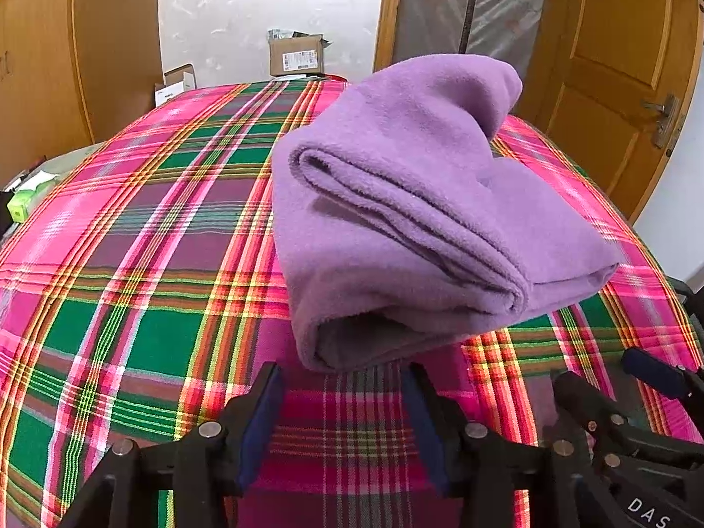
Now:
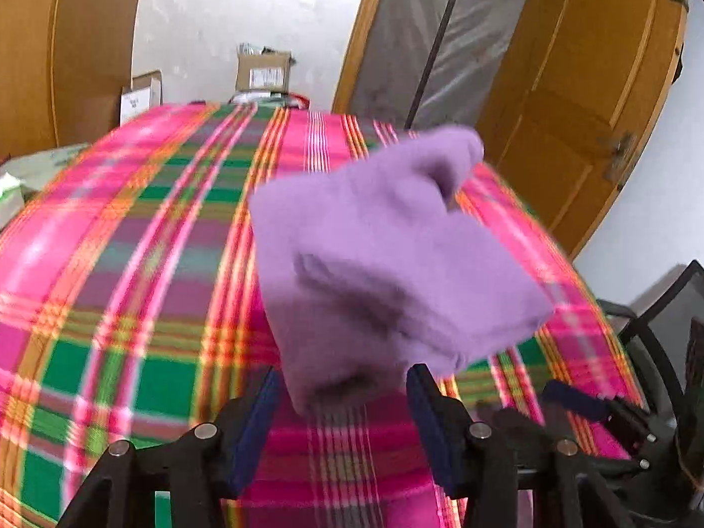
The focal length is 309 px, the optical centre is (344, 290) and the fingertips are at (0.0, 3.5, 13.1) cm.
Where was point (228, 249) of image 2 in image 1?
[249, 202]
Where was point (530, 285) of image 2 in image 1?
[591, 235]
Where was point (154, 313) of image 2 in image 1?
[165, 265]
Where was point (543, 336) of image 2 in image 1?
[608, 297]
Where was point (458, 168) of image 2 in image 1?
[494, 93]
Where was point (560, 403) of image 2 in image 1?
[632, 372]
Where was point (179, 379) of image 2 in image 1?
[182, 330]
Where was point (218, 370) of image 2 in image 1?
[226, 319]
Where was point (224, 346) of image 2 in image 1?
[235, 294]
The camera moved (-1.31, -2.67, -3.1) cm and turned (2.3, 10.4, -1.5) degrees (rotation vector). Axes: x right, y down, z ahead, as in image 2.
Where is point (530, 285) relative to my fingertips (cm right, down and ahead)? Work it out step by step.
Match in image 1: (591, 235)
Lens distortion: too large to triangulate
Depth ≈ 23.6 cm
Right of the camera ≈ 16.4 cm
Down from the camera ≈ -0.4 cm
From the fingertips = (right, down, depth) - fingertips = (16.4, -0.4, 23.6) - (0.0, 3.5, 13.1) = (16.4, -3.9, 10.5) cm
Would the fingertips close on that exact spot? no
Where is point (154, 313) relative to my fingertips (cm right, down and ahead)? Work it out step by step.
Match in image 1: (165, 265)
Lens distortion: large, but it mostly cancels out here
Corrected for the turn = (165, 265) rotated by (-2.3, -10.4, 1.5) degrees = (82, 269)
Parallax in x = 82 - 154 = -72 px
Pixels from centre = 82 - 344 = -262 px
Depth = (focal length × move right - pixels from centre × move ahead) / parallax = (309 × (-1.31) - (-262) × (-3.1)) / (-72) = (-404.79 - 812.2) / (-72) = -1216.99 / (-72) = 16.9 cm
Right of the camera ≈ -12.1 cm
Down from the camera ≈ 1.5 cm
From the fingertips = (right, down, depth) - fingertips = (-12.1, 1.5, 16.9) - (0.0, 3.5, 13.1) = (-12.1, -2.0, 3.8) cm
Would the fingertips close on that exact spot? no
